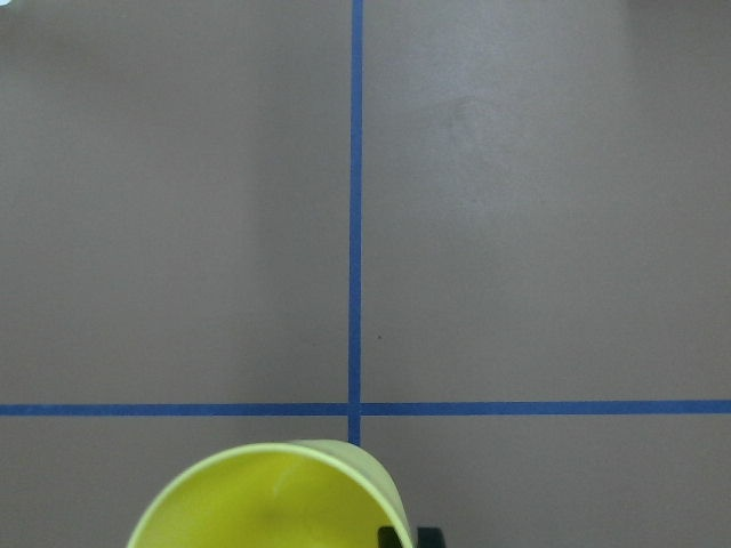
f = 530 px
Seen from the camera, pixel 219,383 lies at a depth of 443 millimetres.
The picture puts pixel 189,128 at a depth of 486 millimetres.
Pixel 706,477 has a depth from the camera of 389 millimetres.
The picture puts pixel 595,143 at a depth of 441 millimetres.
